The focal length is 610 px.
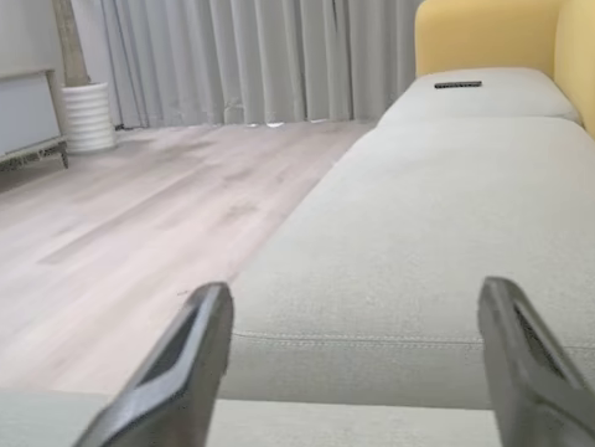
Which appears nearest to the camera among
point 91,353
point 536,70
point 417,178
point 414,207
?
point 414,207

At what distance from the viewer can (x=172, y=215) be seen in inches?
87.54

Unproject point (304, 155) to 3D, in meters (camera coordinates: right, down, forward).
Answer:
(0.035, -0.322, 2.959)

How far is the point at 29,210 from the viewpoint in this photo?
2.481m

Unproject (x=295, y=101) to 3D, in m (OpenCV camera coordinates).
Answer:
(-0.007, -0.767, 3.907)

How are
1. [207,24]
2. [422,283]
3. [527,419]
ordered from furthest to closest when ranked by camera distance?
[207,24] > [422,283] > [527,419]

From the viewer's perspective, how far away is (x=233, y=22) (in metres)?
3.861

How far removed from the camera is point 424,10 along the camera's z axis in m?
2.762

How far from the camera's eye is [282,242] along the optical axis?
2.674ft

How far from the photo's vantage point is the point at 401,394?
569mm

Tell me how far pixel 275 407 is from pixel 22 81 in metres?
2.828

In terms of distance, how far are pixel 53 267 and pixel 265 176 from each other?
1035 mm

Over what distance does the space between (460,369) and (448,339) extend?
0.030 m

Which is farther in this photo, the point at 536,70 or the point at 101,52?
the point at 101,52

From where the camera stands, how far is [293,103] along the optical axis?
3.916m

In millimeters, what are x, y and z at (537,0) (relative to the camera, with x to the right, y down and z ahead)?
(1004, -933, 2522)

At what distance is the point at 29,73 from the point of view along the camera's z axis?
115.56 inches

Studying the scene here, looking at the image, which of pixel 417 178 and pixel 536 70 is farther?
pixel 536 70

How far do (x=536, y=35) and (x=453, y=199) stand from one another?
201.8 cm

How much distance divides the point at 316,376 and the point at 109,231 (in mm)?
1665

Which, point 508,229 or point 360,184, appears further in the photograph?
point 360,184

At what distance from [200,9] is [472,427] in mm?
3854

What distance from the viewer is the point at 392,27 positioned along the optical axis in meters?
3.608
